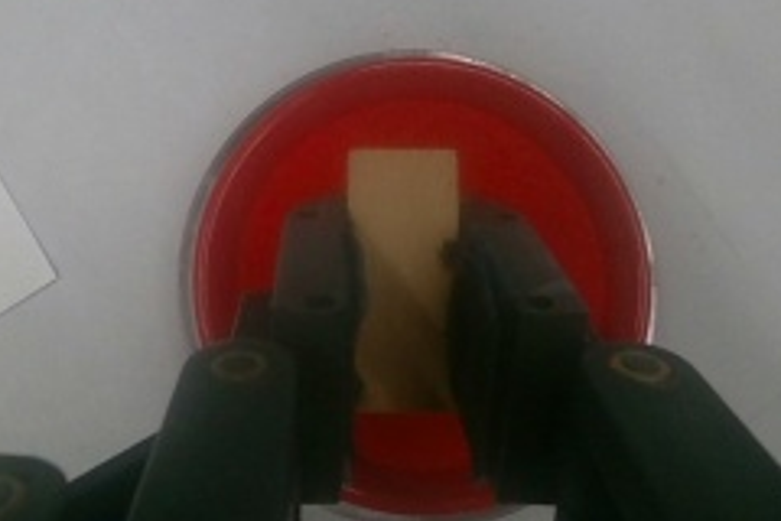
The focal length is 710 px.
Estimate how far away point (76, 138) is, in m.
0.13
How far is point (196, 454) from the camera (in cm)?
6.0
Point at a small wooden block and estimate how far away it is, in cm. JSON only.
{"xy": [401, 180], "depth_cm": 9.4}
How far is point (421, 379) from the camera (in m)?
0.09
